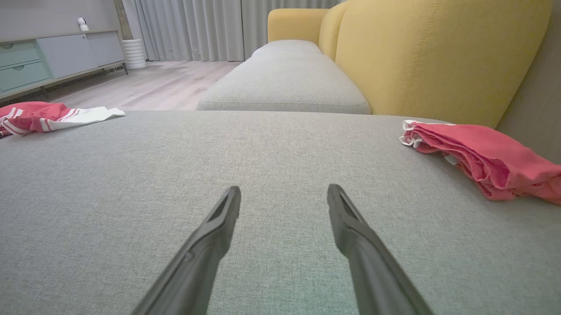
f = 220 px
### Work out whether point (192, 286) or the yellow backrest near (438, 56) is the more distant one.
The yellow backrest near (438, 56).

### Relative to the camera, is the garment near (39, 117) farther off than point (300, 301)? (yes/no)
Yes.

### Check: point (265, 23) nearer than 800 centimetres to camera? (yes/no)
Yes.

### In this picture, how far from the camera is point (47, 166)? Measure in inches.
Approximately 10.7 inches.

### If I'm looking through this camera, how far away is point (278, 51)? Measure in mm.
Approximately 1434 millimetres.

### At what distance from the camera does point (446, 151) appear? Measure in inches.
Approximately 10.3 inches.

